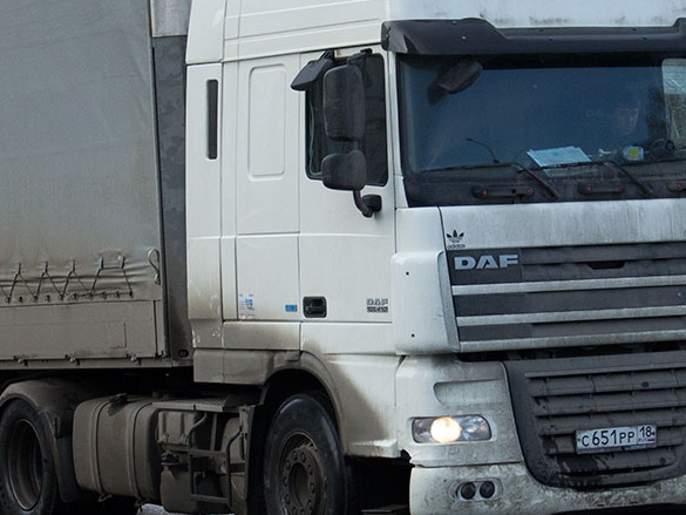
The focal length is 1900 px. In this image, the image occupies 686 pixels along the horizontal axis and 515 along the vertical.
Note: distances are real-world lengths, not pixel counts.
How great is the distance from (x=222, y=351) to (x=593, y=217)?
2.22 meters

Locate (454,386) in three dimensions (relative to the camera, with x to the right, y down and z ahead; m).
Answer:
(0.51, 0.59, 8.67)

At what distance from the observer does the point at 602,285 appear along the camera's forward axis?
8.82 metres

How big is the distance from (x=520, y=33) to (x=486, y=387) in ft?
5.46

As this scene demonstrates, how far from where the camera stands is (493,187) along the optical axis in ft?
28.5

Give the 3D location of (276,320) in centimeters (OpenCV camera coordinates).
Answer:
(-33, 31, 952)

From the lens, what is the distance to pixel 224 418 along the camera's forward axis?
32.8 feet

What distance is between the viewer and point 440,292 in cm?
858

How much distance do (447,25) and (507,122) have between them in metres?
0.53

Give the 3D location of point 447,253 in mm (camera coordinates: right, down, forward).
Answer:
(471, -15, 8589)

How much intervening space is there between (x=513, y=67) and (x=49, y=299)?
11.8 feet

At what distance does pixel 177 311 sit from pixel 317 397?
122 cm

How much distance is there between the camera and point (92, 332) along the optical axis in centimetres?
1085

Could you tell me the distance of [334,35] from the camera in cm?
912

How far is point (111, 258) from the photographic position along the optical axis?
418 inches

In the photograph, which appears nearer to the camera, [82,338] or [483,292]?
[483,292]

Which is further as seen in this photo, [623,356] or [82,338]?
[82,338]

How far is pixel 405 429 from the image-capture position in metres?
8.64

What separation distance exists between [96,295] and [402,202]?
2696mm

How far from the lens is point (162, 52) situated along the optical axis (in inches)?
401

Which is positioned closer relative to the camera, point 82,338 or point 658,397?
point 658,397
